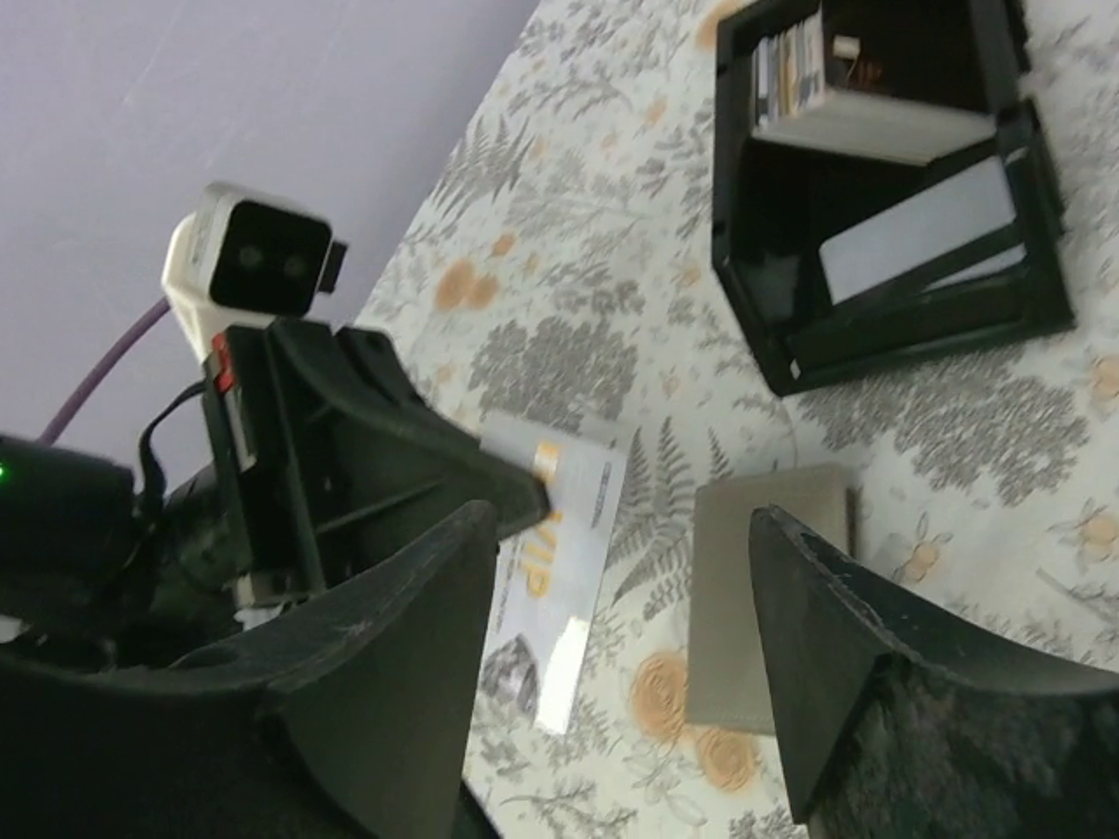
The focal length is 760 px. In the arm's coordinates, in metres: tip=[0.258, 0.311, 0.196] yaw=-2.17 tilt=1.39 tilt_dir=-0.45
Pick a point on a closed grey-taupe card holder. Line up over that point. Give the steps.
Closed grey-taupe card holder: at (724, 603)
Spot straight below the gripper: (943, 652)
Error right in the image ≈ -0.080 m
Error up in the image ≈ 0.027 m
Image right, in the arm's axes = (cos(yaw), sin(yaw)) = (cos(-2.17), sin(-2.17)) = (-0.564, -0.826)
Image up, in the arm's axes = (-sin(yaw), cos(yaw)) = (0.826, -0.564)
Move = error right × image right + error up × image up = -0.080 × (-0.564, -0.826) + 0.027 × (0.826, -0.564) = (0.067, 0.051) m
Goal = tip + move = (0.258, 0.311) + (0.067, 0.051) = (0.325, 0.362) m
Distance to move = √(0.067² + 0.051²) = 0.084 m
Lined up before moving (within 0.02 m)? 0.084 ≥ 0.02, so no
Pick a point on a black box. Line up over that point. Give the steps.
Black box: at (752, 210)
Spot straight below the gripper: (943, 652)
Error right in the image ≈ -0.026 m
Error up in the image ≈ 0.182 m
Image right, in the arm's axes = (cos(yaw), sin(yaw)) = (cos(-2.17), sin(-2.17)) = (-0.564, -0.826)
Image up, in the arm's axes = (-sin(yaw), cos(yaw)) = (0.826, -0.564)
Move = error right × image right + error up × image up = -0.026 × (-0.564, -0.826) + 0.182 × (0.826, -0.564) = (0.165, -0.081) m
Goal = tip + move = (0.258, 0.311) + (0.165, -0.081) = (0.423, 0.230) m
Distance to move = √(0.165² + (-0.081)²) = 0.184 m
Lined up before moving (within 0.02 m)? 0.184 ≥ 0.02, so no
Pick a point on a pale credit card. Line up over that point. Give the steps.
Pale credit card: at (560, 556)
Spot straight below the gripper: (943, 652)
Error right in the image ≈ -0.058 m
Error up in the image ≈ 0.015 m
Image right, in the arm's axes = (cos(yaw), sin(yaw)) = (cos(-2.17), sin(-2.17)) = (-0.564, -0.826)
Image up, in the arm's axes = (-sin(yaw), cos(yaw)) = (0.826, -0.564)
Move = error right × image right + error up × image up = -0.058 × (-0.564, -0.826) + 0.015 × (0.826, -0.564) = (0.045, 0.039) m
Goal = tip + move = (0.258, 0.311) + (0.045, 0.039) = (0.303, 0.350) m
Distance to move = √(0.045² + 0.039²) = 0.060 m
Lined up before moving (within 0.02 m)? 0.060 ≥ 0.02, so no
